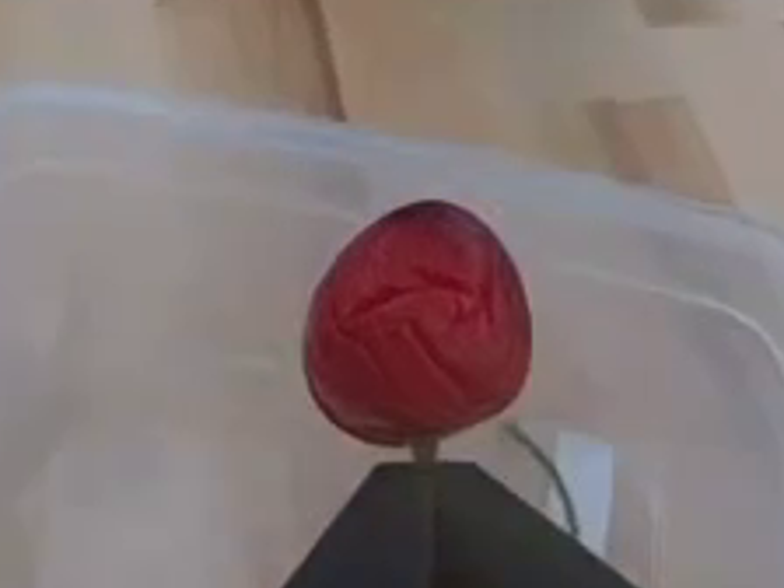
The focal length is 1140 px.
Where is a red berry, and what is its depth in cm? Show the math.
Position in the image: (418, 320)
Edge pixels: (305, 361), (524, 288)
Size in the image = √((524 - 305)² + (361 - 288)²) = 231 px
Real size ≈ 2.9 cm
Distance from the camera = focal length · real size / size in the image = 1140 · 2.9 / 231 = 14.3 cm
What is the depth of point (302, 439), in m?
0.232
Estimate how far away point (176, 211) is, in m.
0.232
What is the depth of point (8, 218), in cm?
23.3
